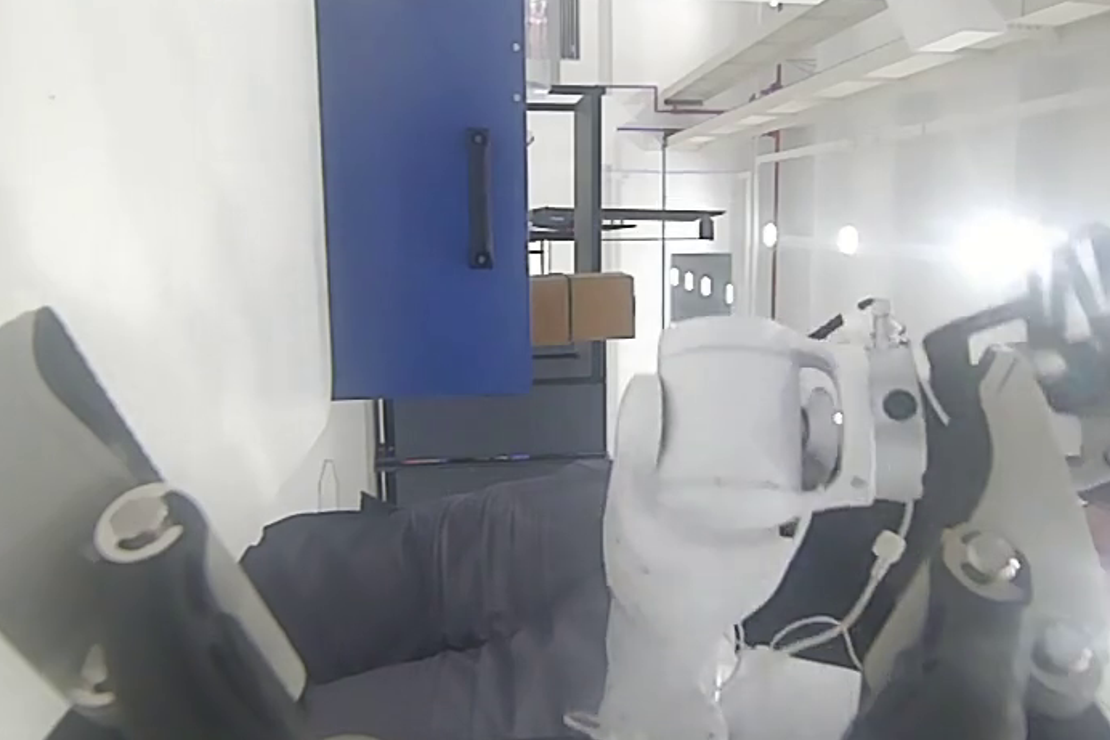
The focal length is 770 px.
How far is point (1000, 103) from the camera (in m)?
5.92
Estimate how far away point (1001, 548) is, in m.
0.09
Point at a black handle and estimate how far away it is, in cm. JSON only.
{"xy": [473, 137], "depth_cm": 74.4}
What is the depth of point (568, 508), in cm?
100.2
